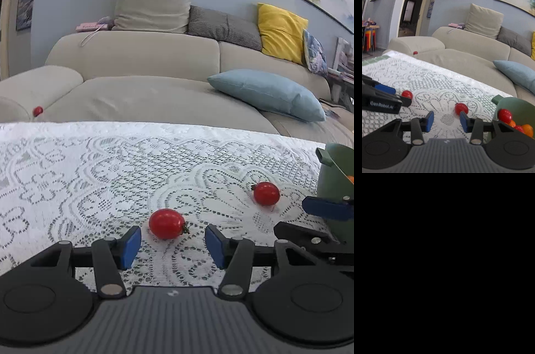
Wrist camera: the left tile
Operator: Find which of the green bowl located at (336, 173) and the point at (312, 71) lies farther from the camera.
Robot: point at (312, 71)
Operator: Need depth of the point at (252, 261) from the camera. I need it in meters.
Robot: 0.08
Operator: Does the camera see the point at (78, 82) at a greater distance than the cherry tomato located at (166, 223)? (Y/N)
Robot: Y
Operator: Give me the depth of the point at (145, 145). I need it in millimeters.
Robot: 334
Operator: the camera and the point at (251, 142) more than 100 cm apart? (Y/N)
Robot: N
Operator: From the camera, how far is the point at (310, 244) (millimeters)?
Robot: 118
